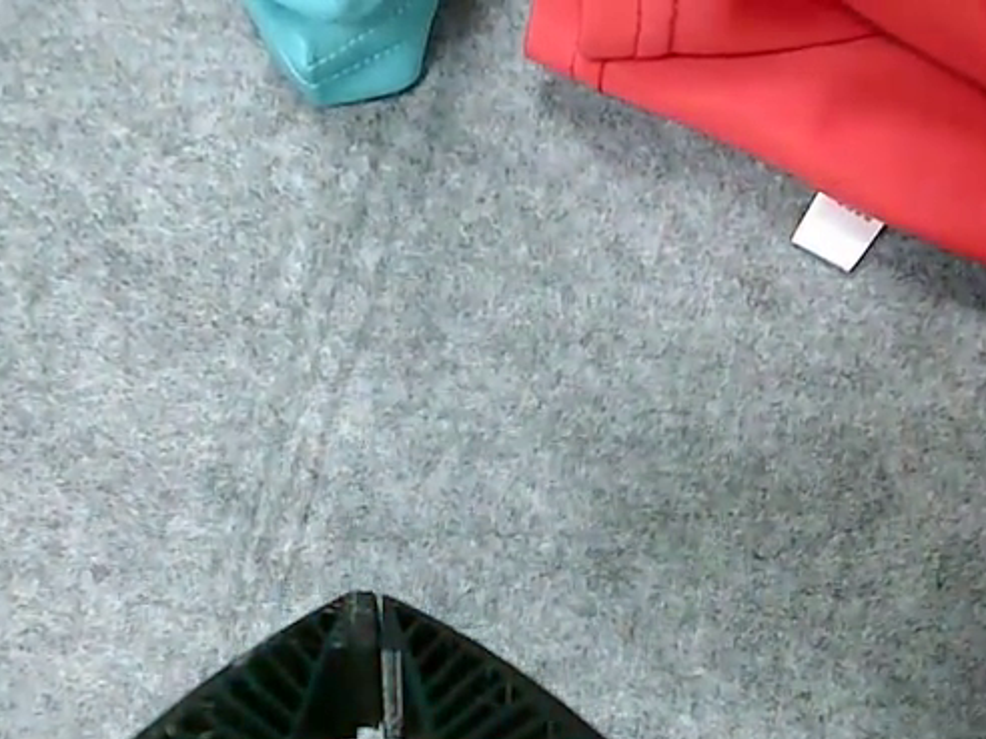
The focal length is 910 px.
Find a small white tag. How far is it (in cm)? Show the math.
Position in the image: (834, 231)
Edge pixels: (804, 216), (868, 249)
Size in the image = sqrt((868 - 804)^2 + (249 - 216)^2) = 72 px
Actual size: about 1.5 cm
Depth = focal length * actual size / size in the image = 910 * 1.5 / 72 = 19.0 cm
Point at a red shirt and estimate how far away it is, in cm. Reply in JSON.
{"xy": [838, 101], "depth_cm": 17.8}
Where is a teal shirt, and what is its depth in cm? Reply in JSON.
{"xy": [343, 39], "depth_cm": 18.2}
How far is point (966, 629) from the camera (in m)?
0.196
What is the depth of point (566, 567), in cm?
20.2
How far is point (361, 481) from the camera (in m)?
0.205
